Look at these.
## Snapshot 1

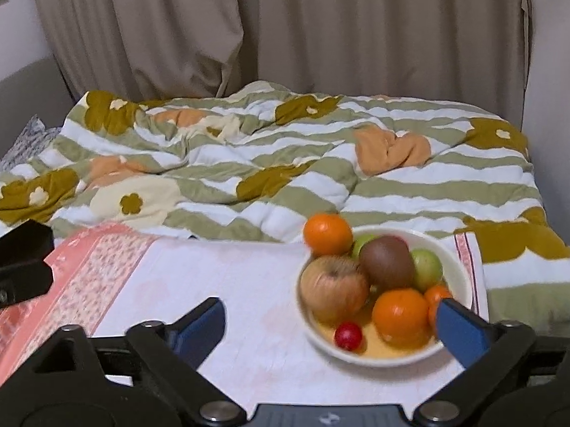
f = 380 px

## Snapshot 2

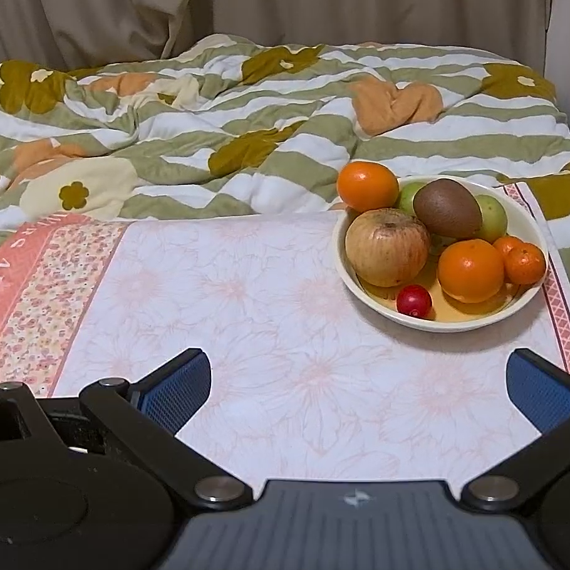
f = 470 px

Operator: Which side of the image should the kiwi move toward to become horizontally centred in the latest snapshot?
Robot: left
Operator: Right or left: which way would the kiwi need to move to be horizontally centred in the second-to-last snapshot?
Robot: left
